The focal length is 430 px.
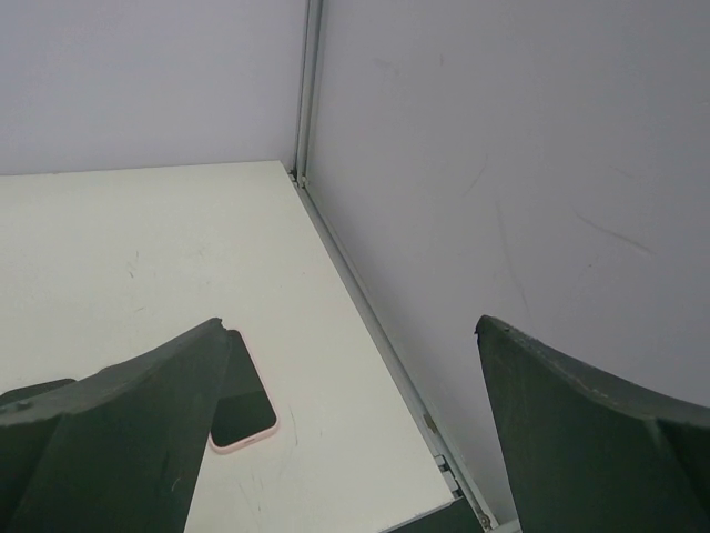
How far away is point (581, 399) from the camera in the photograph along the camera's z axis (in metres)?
0.080

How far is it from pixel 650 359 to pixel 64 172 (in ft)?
2.904

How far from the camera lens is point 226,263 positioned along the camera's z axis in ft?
2.140

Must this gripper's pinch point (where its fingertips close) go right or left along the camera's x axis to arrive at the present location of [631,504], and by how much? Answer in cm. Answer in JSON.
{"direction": "right", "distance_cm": 4.5}

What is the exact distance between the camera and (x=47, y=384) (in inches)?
18.44

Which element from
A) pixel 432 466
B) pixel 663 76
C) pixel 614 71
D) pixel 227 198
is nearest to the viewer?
pixel 663 76

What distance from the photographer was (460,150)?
18.23 inches

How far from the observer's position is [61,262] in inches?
23.66

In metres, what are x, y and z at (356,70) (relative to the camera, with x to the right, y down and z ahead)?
(0.001, -0.304, 0.650)

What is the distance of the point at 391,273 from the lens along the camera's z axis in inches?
25.11

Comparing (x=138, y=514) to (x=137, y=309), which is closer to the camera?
(x=138, y=514)

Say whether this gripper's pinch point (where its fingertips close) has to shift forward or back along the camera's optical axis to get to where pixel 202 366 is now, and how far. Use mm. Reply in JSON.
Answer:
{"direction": "back", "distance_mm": 25}

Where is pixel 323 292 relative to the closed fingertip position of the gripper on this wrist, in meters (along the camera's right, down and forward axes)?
(-0.047, 0.012, 0.493)

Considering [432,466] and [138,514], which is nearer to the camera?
[138,514]

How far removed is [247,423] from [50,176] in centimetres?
59.2

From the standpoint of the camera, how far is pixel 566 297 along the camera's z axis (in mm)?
366

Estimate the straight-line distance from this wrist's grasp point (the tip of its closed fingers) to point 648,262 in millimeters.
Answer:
254

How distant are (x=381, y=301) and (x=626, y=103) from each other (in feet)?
1.412

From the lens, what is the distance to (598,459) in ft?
0.245

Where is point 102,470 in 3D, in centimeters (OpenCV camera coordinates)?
(-4.5, 3.5, 7.6)

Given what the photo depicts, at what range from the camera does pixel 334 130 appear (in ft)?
2.473

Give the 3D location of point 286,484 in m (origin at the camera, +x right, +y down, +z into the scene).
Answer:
(-0.070, 0.215, 0.436)

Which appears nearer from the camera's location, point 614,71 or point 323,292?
point 614,71

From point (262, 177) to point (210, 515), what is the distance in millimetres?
607

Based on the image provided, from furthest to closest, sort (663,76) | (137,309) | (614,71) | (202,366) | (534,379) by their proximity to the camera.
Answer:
1. (137,309)
2. (614,71)
3. (663,76)
4. (202,366)
5. (534,379)

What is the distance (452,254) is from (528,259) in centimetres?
11.5

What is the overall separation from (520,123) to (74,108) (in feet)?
2.283
